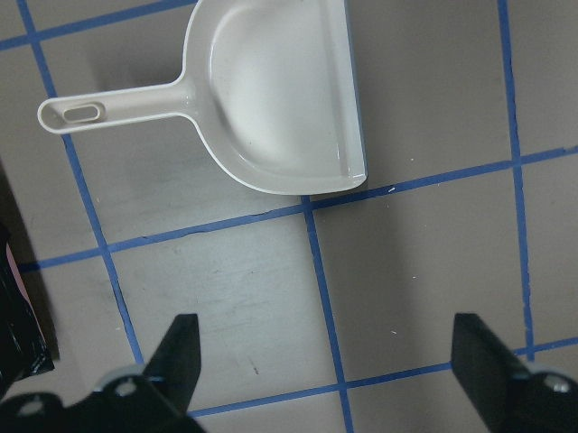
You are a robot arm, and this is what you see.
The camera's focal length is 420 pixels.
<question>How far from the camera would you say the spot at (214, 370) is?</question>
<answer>52.1 centimetres.</answer>
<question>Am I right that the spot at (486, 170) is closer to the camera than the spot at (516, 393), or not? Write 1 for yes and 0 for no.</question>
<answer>0</answer>
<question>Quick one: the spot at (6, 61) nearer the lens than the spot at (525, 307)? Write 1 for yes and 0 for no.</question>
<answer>1</answer>
